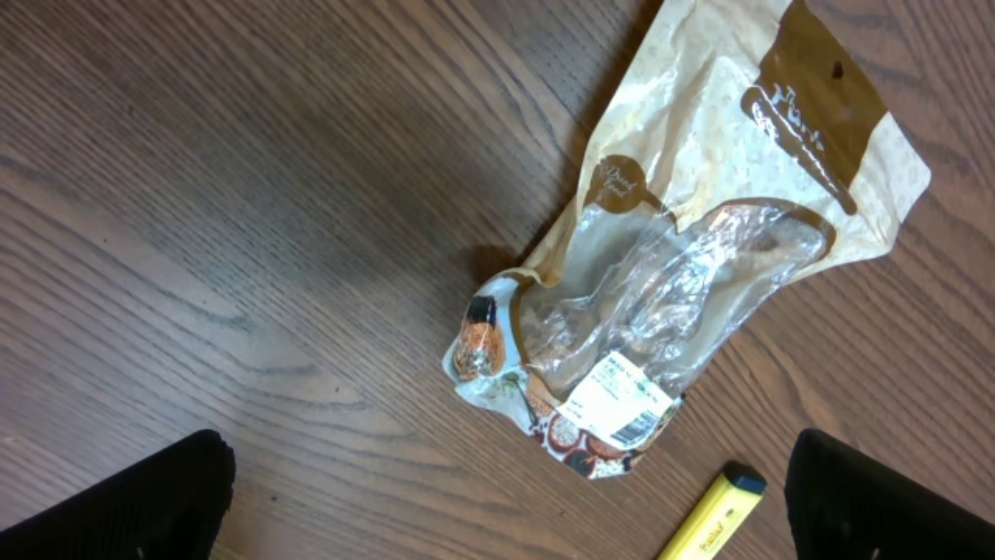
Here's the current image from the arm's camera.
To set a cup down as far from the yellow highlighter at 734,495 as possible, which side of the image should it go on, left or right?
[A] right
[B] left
[B] left
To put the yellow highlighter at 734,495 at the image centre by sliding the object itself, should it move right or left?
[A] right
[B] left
[B] left
